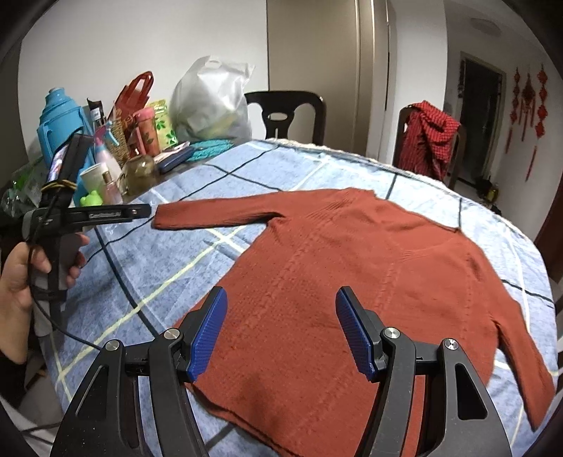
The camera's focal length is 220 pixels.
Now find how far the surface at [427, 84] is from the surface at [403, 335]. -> 194.3 cm
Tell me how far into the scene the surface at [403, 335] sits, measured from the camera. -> 6.9 cm
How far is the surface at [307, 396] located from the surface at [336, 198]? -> 30.1 cm
